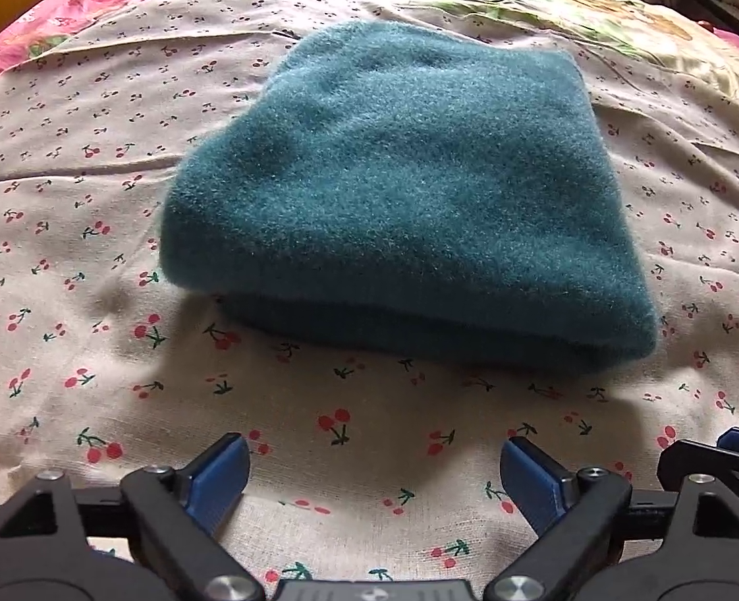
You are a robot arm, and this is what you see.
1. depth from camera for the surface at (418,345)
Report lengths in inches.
8.4 in
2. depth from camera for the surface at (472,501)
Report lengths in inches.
6.4 in
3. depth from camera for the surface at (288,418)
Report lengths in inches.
7.2 in
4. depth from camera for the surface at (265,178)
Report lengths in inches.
8.0 in
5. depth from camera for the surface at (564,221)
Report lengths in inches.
8.4 in
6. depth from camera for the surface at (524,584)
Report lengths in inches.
2.4 in
